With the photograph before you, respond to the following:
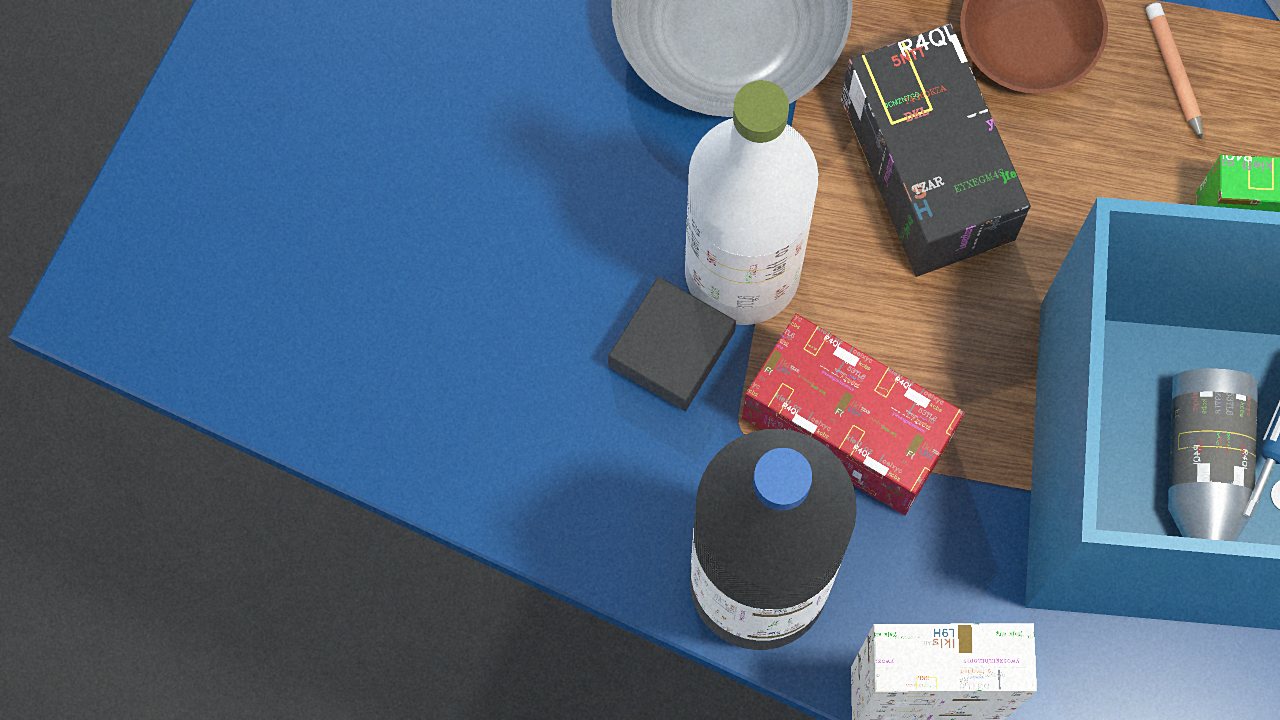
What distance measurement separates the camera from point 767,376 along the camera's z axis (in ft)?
5.163

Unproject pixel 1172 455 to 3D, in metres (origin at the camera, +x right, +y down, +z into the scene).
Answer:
(0.335, 0.060, 1.595)

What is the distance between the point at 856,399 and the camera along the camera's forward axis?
157.0 cm

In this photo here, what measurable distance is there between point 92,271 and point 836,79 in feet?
1.670

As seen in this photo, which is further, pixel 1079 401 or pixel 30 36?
pixel 30 36

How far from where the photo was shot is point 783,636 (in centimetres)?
155.7

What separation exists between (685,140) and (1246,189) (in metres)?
0.365

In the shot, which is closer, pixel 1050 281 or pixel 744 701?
pixel 1050 281

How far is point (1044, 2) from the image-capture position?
170.6 centimetres

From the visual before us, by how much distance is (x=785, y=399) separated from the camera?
1.570 meters

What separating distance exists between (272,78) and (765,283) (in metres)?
0.378

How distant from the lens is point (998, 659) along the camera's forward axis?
4.667 feet

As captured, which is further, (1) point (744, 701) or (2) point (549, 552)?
(1) point (744, 701)

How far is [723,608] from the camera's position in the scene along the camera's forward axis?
4.910 feet

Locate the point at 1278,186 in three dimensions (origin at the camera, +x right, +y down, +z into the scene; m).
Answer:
(0.402, -0.109, 1.596)

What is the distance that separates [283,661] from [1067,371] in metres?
1.034

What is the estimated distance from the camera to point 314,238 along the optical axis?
1.672 metres
